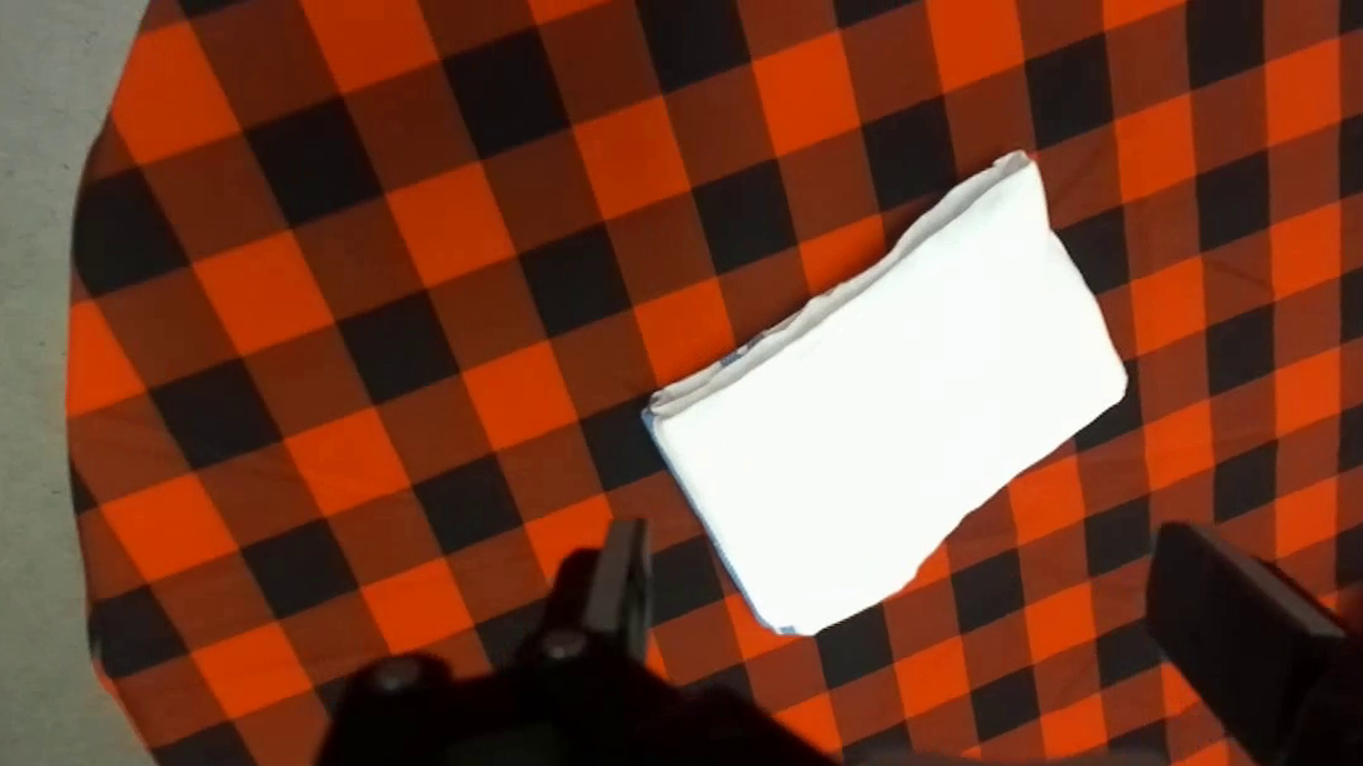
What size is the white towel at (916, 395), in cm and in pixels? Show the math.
Physical size: about 21.8 cm
Edges: (712, 537), (1082, 281)
Apparent size = sqrt((1082 - 712)^2 + (537 - 281)^2) = 450 px
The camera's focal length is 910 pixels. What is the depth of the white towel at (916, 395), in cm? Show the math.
Depth = focal length * physical size / apparent size = 910 * 21.8 / 450 = 44.1 cm
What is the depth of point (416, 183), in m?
0.372
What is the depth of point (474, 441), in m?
0.413
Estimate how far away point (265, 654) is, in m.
0.427
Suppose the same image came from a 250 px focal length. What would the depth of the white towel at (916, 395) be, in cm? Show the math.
Depth = focal length * physical size / apparent size = 250 * 21.8 / 450 = 12.1 cm
